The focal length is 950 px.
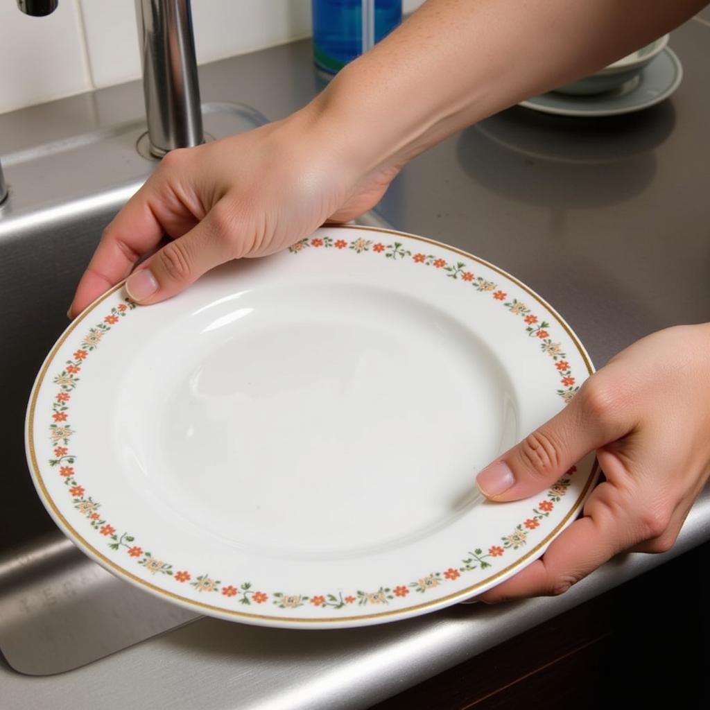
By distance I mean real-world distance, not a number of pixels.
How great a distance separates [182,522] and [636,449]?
26cm

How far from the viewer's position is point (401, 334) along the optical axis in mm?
698

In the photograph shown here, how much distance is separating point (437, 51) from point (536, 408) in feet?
0.95

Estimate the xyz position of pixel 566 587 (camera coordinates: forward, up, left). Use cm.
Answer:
(53, -13, -12)

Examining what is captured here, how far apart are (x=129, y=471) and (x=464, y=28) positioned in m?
0.41

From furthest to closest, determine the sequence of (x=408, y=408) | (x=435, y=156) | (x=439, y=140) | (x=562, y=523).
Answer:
(x=435, y=156) → (x=439, y=140) → (x=408, y=408) → (x=562, y=523)

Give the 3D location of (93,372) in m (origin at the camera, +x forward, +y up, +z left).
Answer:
(0.62, -0.01, 0.17)

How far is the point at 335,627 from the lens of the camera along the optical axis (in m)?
0.47

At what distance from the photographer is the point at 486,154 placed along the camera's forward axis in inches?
37.8

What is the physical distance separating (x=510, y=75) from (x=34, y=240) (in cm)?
43

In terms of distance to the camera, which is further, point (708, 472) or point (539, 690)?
point (539, 690)

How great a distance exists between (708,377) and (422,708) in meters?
0.27

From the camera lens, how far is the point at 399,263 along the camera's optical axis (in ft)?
2.37

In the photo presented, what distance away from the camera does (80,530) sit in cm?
51

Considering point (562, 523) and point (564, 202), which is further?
point (564, 202)

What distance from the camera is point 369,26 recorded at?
3.13 feet

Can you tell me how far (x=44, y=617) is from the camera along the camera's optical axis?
2.89 feet

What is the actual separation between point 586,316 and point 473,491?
0.25 metres

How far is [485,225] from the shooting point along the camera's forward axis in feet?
2.84

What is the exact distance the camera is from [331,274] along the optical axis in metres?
0.72

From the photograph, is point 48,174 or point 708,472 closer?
point 708,472

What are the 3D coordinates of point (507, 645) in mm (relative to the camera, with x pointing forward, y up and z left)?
(618, -189, -99)

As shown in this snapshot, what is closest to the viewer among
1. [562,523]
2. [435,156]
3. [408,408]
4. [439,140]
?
[562,523]
